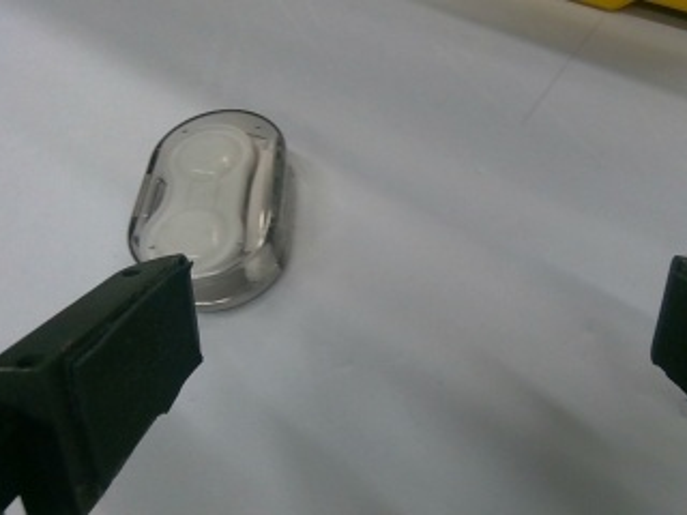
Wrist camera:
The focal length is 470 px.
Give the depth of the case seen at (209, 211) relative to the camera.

13 cm

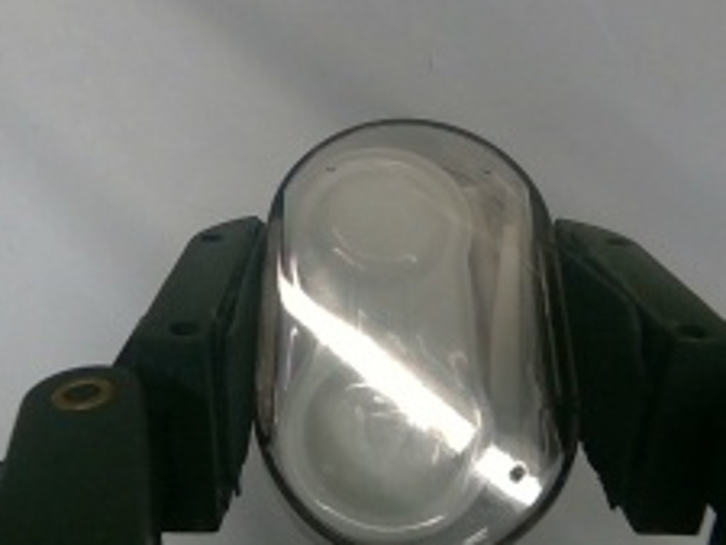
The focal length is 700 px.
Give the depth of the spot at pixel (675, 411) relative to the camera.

7 cm

